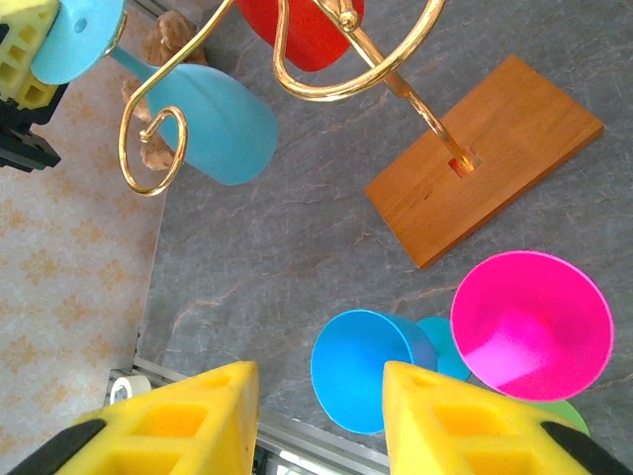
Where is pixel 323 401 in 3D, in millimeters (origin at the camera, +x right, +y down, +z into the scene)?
(2, 123, 285)

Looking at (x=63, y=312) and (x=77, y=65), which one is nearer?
(x=77, y=65)

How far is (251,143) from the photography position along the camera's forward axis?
280 millimetres

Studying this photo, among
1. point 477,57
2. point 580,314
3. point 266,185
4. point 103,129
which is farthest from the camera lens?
point 103,129

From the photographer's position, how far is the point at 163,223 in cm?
73.6

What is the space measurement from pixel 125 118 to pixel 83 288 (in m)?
0.63

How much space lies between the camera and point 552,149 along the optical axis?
359 millimetres

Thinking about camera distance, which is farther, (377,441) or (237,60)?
(237,60)

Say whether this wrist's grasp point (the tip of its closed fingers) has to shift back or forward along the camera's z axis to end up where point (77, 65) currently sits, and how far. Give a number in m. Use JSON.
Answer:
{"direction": "forward", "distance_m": 0.112}

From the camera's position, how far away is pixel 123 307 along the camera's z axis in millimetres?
760

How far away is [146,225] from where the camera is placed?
797mm

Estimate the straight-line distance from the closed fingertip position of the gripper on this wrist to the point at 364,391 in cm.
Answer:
24.7

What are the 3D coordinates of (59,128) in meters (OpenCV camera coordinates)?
(-0.451, -0.184, 0.663)

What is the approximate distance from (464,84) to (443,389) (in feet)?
1.45

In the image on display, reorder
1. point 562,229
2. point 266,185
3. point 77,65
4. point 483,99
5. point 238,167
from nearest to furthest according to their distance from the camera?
point 77,65 < point 238,167 < point 562,229 < point 483,99 < point 266,185

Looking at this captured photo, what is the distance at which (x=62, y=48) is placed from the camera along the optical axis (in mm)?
214

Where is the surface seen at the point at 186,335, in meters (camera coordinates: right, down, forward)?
(-0.221, 0.168, 0.636)

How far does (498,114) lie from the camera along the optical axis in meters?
0.39

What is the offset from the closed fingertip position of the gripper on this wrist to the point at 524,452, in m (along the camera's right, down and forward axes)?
(0.030, -0.002, -0.036)

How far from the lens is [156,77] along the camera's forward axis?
7.41 inches

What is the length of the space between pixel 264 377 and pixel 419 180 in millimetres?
331

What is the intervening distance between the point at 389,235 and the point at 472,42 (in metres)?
0.24

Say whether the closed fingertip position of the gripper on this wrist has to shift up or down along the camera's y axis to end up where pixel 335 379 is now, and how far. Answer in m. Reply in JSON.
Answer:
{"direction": "down", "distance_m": 0.080}

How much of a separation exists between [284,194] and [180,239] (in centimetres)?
24.4

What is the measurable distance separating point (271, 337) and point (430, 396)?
1.586 ft

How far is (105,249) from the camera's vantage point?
0.73m

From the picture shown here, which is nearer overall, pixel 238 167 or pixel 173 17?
pixel 238 167
